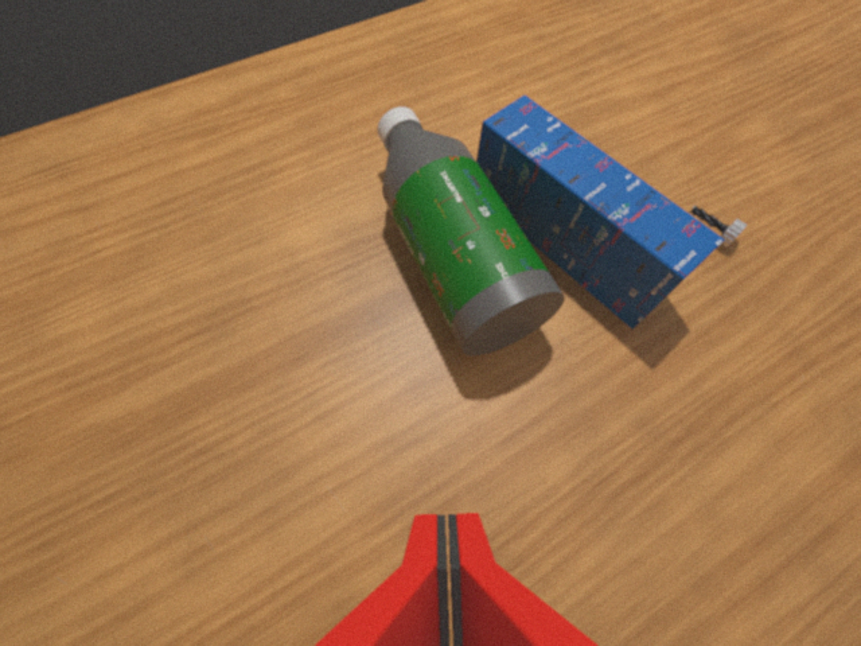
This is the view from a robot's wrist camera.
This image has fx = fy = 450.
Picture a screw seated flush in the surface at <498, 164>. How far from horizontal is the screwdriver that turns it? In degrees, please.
0°
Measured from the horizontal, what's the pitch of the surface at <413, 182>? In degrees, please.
37°
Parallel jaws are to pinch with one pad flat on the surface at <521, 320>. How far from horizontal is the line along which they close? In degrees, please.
0°
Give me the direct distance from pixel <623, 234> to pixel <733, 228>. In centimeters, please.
12 centimetres
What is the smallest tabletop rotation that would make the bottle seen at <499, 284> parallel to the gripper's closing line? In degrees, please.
67°
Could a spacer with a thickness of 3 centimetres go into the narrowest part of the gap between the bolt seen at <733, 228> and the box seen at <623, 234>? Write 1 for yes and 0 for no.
1
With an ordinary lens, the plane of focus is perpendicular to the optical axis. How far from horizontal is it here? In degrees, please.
26°
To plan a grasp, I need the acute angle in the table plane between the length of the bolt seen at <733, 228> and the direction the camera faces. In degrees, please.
50°
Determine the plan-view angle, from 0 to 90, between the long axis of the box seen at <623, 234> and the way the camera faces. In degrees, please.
45°
